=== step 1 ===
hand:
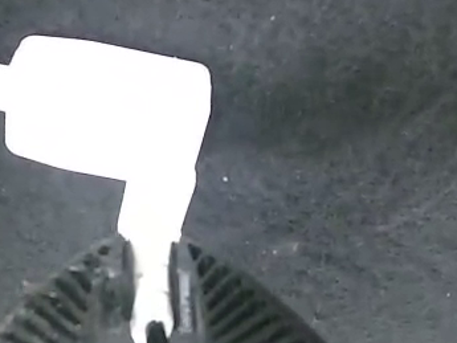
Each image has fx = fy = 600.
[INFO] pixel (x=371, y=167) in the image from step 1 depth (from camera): 17 centimeters
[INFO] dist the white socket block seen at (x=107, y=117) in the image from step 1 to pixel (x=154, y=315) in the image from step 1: 5 centimeters
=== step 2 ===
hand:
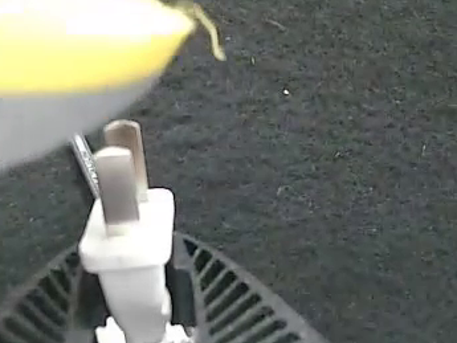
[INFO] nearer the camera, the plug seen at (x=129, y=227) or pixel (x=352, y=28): the plug seen at (x=129, y=227)
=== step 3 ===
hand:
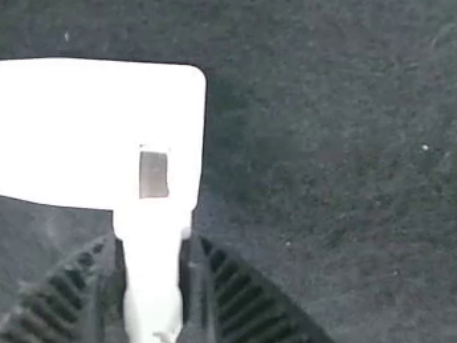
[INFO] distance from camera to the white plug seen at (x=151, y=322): 12 centimeters
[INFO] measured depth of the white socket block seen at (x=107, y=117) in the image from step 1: 14 centimeters
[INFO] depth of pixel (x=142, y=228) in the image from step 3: 12 centimeters
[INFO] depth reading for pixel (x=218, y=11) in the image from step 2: 20 centimeters
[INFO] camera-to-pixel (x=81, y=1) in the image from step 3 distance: 12 centimeters
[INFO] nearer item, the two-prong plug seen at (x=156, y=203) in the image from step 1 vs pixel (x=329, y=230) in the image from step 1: the two-prong plug seen at (x=156, y=203) in the image from step 1
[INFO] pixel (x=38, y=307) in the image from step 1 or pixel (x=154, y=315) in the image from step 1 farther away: pixel (x=154, y=315) in the image from step 1
